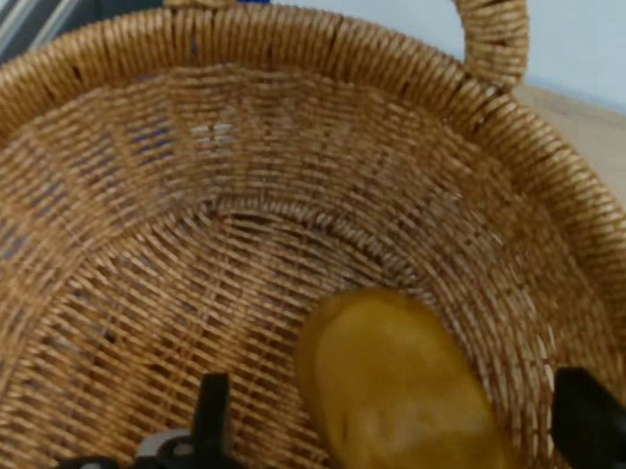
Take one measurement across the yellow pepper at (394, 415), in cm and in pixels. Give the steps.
Actual size ~ 5.2 cm
Edges: (327, 449), (475, 375)
Size in pixels = sqrt((475 - 327)**2 + (449 - 375)**2) = 165 px
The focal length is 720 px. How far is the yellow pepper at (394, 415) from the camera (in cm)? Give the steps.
Depth = focal length * actual size / size in pixels = 720 * 5.2 / 165 = 22.7 cm
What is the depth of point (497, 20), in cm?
19.7
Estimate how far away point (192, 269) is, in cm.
29.0
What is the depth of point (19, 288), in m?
0.283
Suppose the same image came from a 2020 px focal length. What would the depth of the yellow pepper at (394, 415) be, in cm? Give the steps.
Depth = focal length * actual size / size in pixels = 2020 * 5.2 / 165 = 63.7 cm
